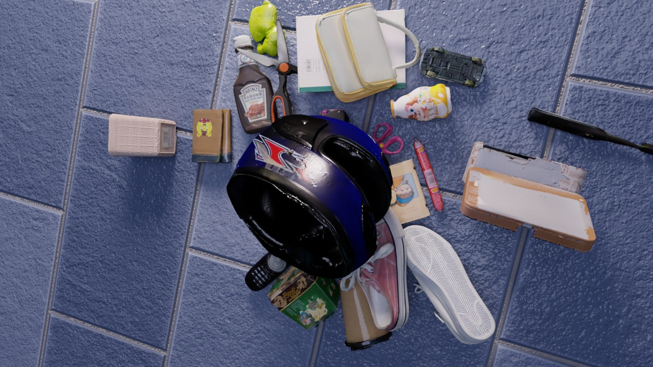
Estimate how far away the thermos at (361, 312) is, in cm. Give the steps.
Edge pixels: (340, 289), (376, 343)
Physical size across the line of sight ≈ 12.7 cm
Size in the image = √((376 − 340)² + (343 − 289)²) = 65 px
Focal length ≈ 470 px
Depth = focal length × physical size / size in the image = 470 × 12.7 / 65 = 91.8 cm
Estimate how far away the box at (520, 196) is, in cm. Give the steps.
Edge pixels: (462, 178), (591, 217)
Physical size across the line of sight ≈ 21.2 cm
Size in the image = √((591 − 462)² + (217 − 178)²) = 135 px
Depth = focal length × physical size / size in the image = 470 × 21.2 / 135 = 73.8 cm
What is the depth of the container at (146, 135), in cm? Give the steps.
Edge pixels: (108, 134), (176, 136)
Physical size across the line of sight ≈ 14.6 cm
Size in the image = √((176 − 108)² + (136 − 134)²) = 68 px
Depth = focal length × physical size / size in the image = 470 × 14.6 / 68 = 100.9 cm
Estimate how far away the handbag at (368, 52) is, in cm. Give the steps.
Edge pixels: (323, 65), (414, 34)
Physical size across the line of sight ≈ 17.6 cm
Size in the image = √((414 − 323)² + (65 − 34)²) = 96 px
Depth = focal length × physical size / size in the image = 470 × 17.6 / 96 = 86.2 cm
